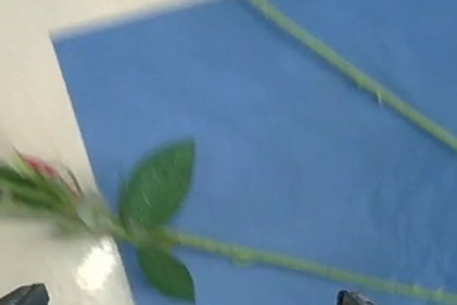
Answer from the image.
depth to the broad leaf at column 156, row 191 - 320 mm
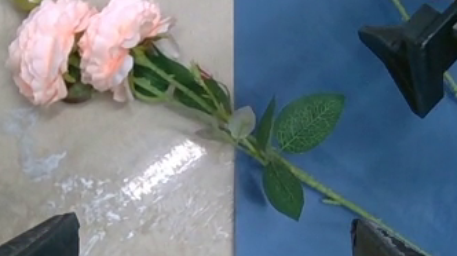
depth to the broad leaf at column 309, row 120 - 348 mm
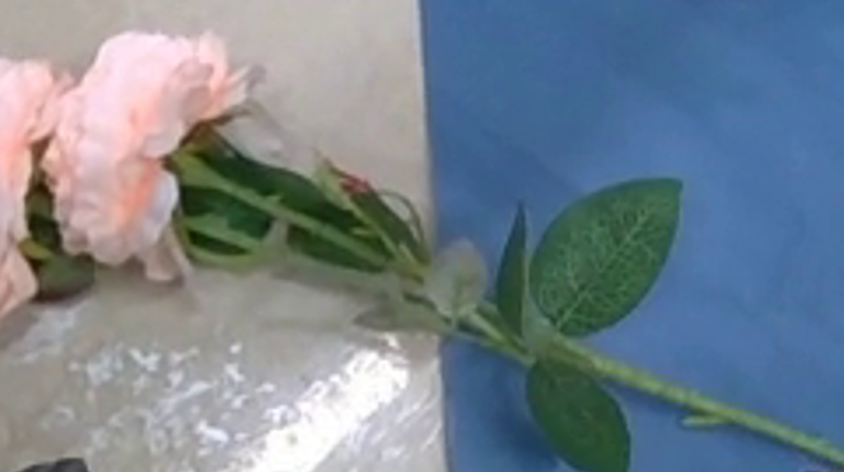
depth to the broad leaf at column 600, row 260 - 375 mm
